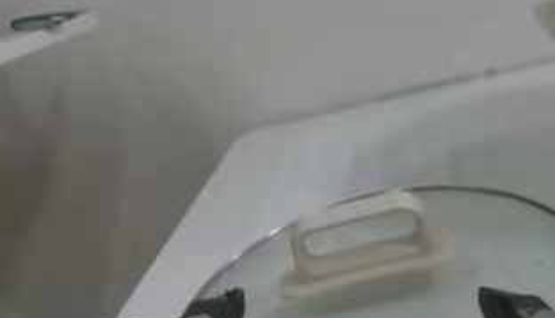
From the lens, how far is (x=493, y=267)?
0.37 metres

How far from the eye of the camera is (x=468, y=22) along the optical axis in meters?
0.71

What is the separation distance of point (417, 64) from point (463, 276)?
0.43 meters

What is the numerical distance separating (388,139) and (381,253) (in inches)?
11.27

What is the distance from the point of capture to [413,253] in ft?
1.17

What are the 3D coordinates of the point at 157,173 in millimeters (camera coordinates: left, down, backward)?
(173, 21, -879)

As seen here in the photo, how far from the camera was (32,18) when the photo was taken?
638mm

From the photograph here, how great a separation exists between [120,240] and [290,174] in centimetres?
42.6

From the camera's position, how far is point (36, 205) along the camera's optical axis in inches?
37.25

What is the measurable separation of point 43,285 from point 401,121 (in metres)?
0.68

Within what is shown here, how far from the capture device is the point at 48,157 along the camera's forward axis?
0.91 m

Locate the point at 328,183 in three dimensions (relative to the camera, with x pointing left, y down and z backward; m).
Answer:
(-0.051, 0.024, -0.573)

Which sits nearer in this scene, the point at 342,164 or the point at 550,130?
the point at 550,130

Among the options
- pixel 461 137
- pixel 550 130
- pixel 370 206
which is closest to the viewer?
pixel 370 206

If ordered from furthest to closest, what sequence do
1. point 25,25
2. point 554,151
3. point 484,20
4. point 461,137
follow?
point 484,20
point 25,25
point 461,137
point 554,151

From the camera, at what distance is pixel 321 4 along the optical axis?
2.412ft

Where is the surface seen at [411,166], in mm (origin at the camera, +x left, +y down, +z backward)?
(-129, 7, -548)

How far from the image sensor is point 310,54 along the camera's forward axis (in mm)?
764

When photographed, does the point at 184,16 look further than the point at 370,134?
Yes

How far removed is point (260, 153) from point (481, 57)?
30.3cm

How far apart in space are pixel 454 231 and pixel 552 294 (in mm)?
101

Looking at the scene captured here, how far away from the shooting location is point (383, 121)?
688mm

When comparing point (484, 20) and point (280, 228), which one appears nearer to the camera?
point (280, 228)
